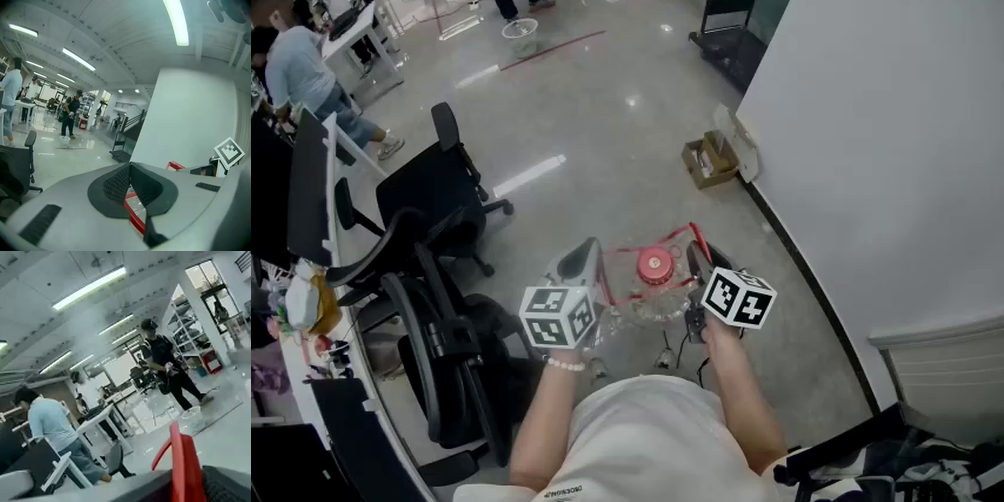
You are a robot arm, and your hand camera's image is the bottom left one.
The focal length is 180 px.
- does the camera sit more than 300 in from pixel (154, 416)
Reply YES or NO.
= NO
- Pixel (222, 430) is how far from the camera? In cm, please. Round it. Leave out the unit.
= 186
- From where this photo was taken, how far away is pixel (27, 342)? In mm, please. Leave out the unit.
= 4122
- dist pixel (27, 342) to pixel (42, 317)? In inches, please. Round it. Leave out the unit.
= 30
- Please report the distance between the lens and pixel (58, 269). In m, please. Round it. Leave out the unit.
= 2.59
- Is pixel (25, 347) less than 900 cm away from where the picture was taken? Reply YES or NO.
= YES
